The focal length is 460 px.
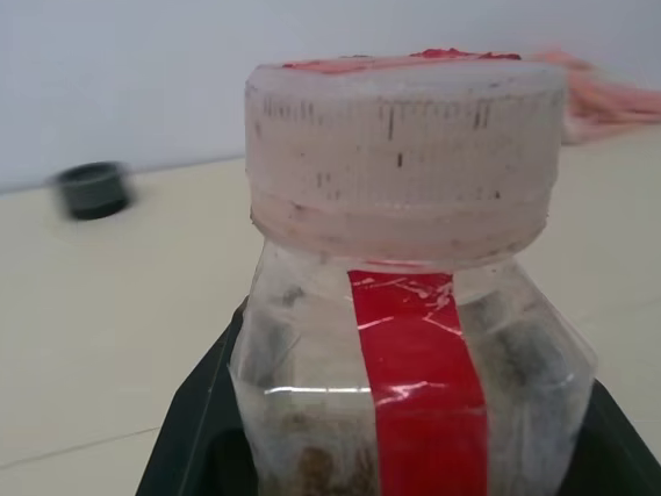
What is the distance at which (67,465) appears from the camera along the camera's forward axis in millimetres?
187

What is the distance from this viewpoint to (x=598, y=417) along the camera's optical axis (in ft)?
0.217

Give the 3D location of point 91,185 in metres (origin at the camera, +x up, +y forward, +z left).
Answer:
(0.053, 0.388, 0.202)

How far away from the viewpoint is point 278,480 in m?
0.060

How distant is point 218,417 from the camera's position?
62 millimetres

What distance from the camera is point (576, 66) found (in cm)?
54.4

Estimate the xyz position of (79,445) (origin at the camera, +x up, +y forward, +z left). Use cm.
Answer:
(-8.6, 19.5, 10.8)

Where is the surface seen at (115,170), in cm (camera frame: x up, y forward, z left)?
(7.0, 41.1, 19.2)

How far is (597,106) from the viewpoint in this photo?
1.655 ft

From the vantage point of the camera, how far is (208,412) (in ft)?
0.208

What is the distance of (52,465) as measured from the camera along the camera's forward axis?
18.7cm

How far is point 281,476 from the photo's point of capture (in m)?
0.060
